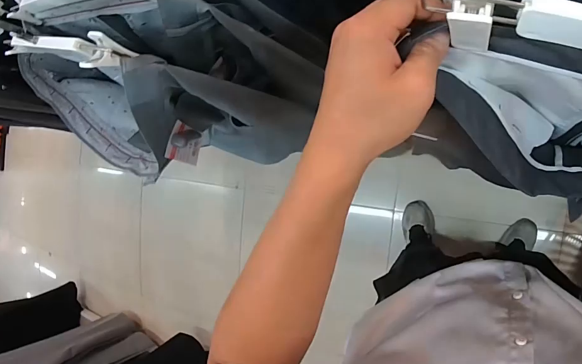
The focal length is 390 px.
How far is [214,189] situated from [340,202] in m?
1.44

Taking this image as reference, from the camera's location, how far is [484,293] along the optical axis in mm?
340

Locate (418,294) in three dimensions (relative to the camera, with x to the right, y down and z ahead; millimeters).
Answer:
(144, 132, 418)

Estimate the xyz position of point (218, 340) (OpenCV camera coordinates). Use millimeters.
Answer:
(-64, 126, 295)

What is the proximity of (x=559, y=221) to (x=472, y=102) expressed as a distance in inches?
45.34

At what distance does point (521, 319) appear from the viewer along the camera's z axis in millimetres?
291

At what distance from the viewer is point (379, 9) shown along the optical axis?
7.78 inches

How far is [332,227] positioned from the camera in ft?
0.83

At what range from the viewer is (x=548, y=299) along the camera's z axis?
1.024ft

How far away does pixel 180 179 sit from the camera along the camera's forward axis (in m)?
1.72

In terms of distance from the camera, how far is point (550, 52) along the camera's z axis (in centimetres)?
18.0

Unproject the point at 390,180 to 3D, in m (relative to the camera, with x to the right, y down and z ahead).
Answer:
(0.343, -0.007, 1.307)

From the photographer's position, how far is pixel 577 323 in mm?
273

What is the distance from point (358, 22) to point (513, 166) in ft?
0.60

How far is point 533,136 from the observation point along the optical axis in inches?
11.89
